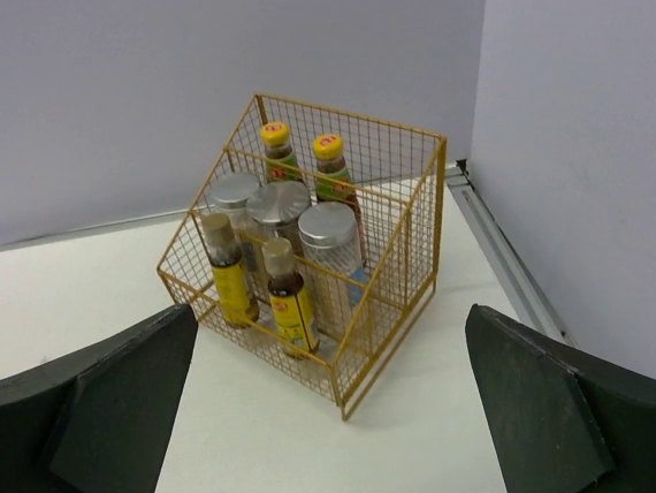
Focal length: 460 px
Query: what is distance between the surface at (550, 151) and the surface at (70, 137)
Result: around 69.0 cm
Query: What distance separates the surface at (245, 311) from the camera?
Result: around 52.5 cm
Query: The surface at (127, 40) and the surface at (228, 213): distance?
Result: around 32.0 cm
Query: quick q: the surface at (147, 43) farther from cam than the surface at (228, 213)? Return a boolean.
Result: true
Query: What distance separates the surface at (256, 397) from the camera?
Result: around 51.9 cm
Query: Between the surface at (256, 397) and the surface at (245, 311), how far is it?
Result: around 10.0 cm
